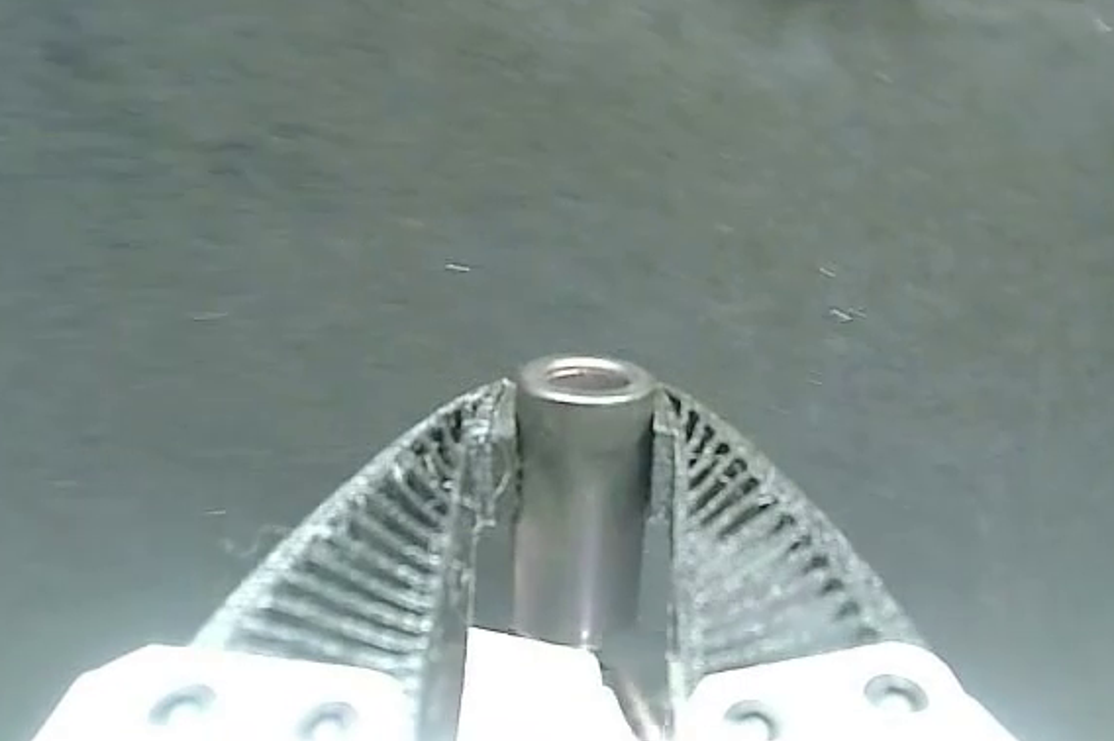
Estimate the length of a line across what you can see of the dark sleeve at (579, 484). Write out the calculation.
Actual size: about 4.1 cm
Edges: (567, 643), (590, 358)
Apparent size = sqrt((590 - 567)^2 + (643 - 358)^2) = 286 px
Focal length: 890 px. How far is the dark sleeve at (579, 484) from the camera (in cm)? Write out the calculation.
Depth = focal length * actual size / apparent size = 890 * 4.1 / 286 = 12.8 cm
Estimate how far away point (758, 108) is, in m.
0.266
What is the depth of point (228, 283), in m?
0.243
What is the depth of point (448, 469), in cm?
11.2
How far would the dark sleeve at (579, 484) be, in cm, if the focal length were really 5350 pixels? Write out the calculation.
Depth = focal length * actual size / apparent size = 5350 * 4.1 / 286 = 76.7 cm
